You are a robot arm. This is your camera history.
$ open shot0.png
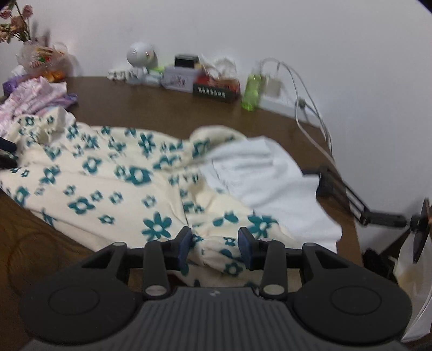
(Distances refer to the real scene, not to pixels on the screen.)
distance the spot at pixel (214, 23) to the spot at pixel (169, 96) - 22 cm
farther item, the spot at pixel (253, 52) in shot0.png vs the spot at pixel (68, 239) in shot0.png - the spot at pixel (253, 52) in shot0.png
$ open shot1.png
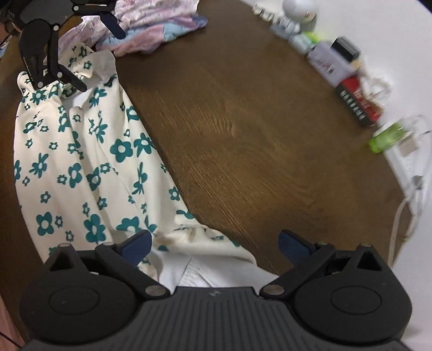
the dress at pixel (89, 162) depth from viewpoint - 21 cm
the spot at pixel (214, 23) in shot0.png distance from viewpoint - 38 cm
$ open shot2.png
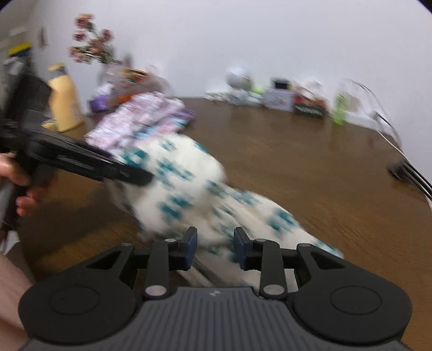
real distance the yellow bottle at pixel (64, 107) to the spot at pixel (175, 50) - 54 cm
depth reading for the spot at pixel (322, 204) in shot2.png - 29 cm
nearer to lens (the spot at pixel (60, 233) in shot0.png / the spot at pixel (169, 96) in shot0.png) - the spot at pixel (60, 233) in shot0.png
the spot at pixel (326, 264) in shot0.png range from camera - 7 cm
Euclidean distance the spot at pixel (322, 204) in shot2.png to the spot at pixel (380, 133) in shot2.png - 42 cm
